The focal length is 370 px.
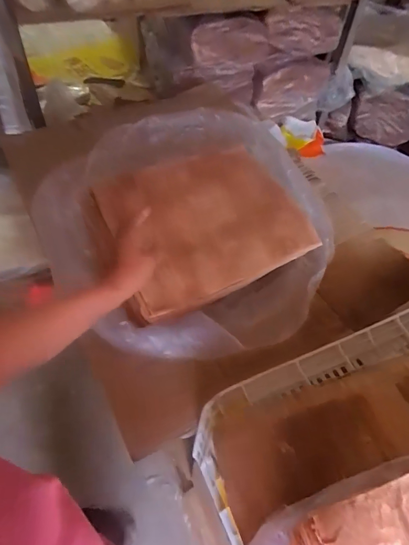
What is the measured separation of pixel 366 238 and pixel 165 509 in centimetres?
102.4

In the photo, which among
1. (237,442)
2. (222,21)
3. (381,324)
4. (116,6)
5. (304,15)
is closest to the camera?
(237,442)

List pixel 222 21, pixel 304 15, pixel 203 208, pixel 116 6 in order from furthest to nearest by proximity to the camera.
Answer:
1. pixel 304 15
2. pixel 222 21
3. pixel 116 6
4. pixel 203 208

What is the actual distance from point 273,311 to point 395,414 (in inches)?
11.72

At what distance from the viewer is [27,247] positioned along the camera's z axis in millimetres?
1436

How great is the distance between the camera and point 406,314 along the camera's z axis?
66.0 cm

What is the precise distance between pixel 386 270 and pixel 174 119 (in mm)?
588

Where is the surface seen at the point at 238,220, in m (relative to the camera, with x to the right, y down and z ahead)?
(0.069, -0.104, 0.747)

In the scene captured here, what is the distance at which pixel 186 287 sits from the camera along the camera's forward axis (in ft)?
2.198

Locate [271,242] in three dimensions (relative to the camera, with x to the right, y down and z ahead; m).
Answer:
(0.131, -0.059, 0.733)

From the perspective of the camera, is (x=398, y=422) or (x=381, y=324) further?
(x=381, y=324)

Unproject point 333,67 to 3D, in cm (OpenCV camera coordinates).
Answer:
(51.1, -81.2, 148.5)

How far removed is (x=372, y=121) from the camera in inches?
74.30

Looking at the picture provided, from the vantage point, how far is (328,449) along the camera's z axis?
48.2cm

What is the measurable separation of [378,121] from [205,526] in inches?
75.61

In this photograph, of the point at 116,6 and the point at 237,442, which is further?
the point at 116,6

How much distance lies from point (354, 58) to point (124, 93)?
91.1 centimetres

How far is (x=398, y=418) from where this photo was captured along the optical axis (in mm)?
501

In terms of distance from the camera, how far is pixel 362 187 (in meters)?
1.607

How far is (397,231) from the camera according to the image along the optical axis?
1419 millimetres

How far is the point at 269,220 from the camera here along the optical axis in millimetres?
762

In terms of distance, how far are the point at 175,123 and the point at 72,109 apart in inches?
33.74

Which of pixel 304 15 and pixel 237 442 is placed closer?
pixel 237 442
